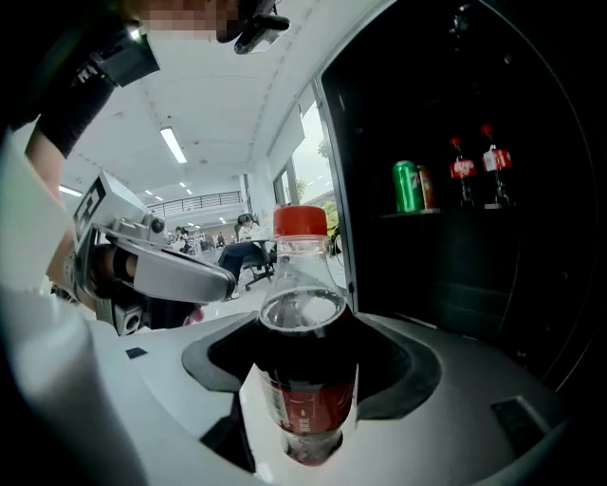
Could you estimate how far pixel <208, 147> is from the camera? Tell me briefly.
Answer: Approximately 2.47 metres.
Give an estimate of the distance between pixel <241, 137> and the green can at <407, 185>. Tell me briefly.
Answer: approx 3.49 metres
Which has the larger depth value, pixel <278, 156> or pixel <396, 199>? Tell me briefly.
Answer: Pixel <278, 156> is further away.
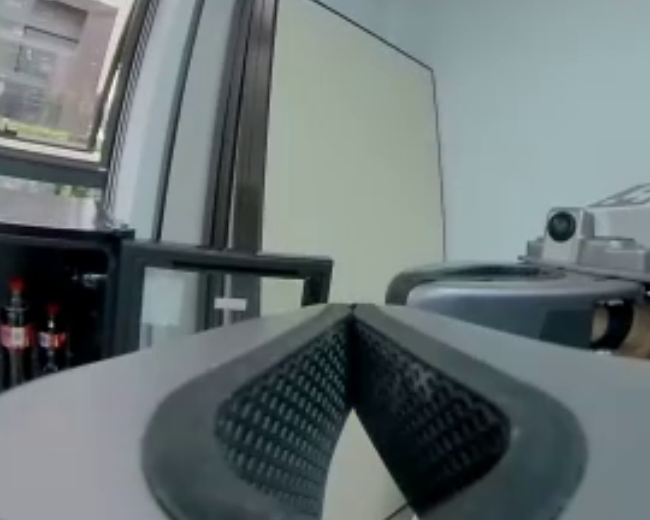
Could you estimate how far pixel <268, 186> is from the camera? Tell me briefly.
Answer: Approximately 0.91 metres.
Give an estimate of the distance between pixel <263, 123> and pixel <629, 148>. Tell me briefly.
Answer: approx 1.20 metres
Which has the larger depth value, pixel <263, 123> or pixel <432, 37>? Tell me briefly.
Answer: Pixel <432, 37> is further away.
